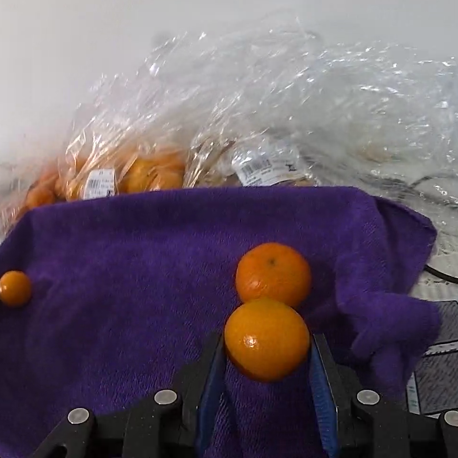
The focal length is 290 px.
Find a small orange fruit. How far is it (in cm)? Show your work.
Location: (267, 339)
Edge pixels: (238, 308), (293, 369)
Apparent size = √((293 - 238)² + (369 - 308)²) = 82 px
Actual size ≈ 3.2 cm
Depth = focal length × actual size / apparent size = 290 × 3.2 / 82 = 11.3 cm
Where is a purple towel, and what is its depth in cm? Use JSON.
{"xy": [132, 277], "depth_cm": 19.5}
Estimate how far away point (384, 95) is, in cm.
20.6
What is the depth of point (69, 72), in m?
0.264
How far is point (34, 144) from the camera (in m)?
0.338
